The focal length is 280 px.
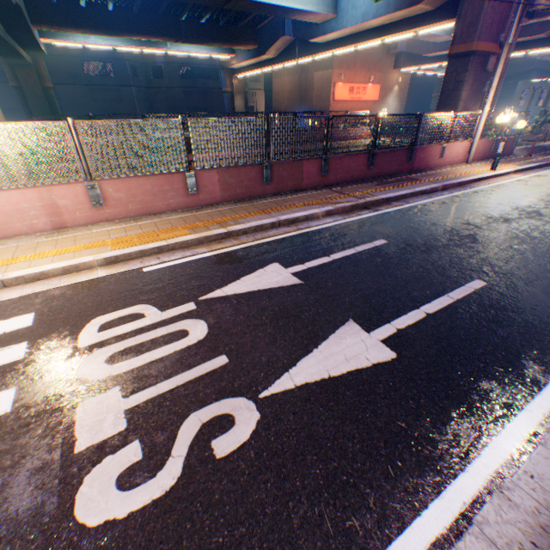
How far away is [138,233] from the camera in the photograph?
21.0ft

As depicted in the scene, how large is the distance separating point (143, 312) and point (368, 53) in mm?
36517

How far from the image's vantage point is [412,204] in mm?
8867

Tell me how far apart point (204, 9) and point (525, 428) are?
30835 millimetres

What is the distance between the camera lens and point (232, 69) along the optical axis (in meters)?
34.8

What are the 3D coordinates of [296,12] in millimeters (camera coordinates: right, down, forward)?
(1339, -16692, 17484)

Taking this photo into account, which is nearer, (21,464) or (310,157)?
(21,464)

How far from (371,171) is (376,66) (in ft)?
91.8

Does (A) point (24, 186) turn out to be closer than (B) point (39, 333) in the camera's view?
No

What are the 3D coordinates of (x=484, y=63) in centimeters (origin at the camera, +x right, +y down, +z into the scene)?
(1044, -1057, 1372)

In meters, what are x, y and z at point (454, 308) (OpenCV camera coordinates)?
(2.72, 0.51, 4.17)

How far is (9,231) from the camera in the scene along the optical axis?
6059mm

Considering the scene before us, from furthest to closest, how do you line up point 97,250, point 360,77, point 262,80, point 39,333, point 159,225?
point 262,80
point 360,77
point 159,225
point 97,250
point 39,333

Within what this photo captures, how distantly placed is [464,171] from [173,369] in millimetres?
14552

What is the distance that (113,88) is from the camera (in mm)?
38406

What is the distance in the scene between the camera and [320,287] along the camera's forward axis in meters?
4.72

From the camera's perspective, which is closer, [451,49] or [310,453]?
[310,453]

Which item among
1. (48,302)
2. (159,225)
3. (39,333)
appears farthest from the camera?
(159,225)

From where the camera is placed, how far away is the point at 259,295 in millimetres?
4543

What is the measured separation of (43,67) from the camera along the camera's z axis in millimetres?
26906

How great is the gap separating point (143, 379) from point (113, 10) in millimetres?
29433

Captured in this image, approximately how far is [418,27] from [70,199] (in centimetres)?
2007

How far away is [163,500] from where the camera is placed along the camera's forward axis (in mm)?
2146
